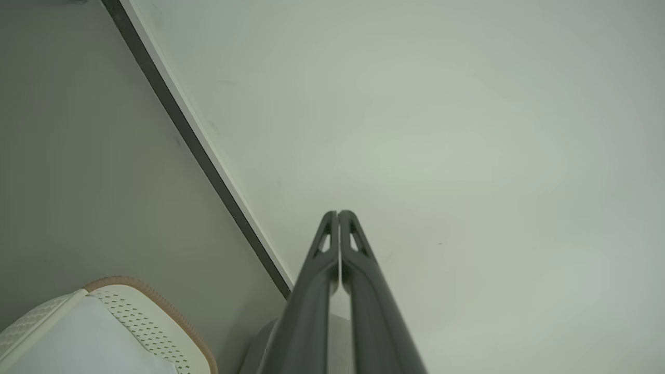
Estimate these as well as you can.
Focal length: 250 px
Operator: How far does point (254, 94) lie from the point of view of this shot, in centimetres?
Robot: 59.9 centimetres from the camera.
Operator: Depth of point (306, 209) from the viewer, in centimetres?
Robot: Estimated at 75.6 centimetres.
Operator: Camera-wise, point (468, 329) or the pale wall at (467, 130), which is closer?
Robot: The pale wall at (467, 130) is closer to the camera.
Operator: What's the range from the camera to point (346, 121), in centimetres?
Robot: Close to 61.0 centimetres.
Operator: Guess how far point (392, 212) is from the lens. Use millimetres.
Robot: 728 millimetres, roughly.
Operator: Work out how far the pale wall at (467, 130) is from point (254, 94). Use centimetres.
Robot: roughly 51.3 centimetres
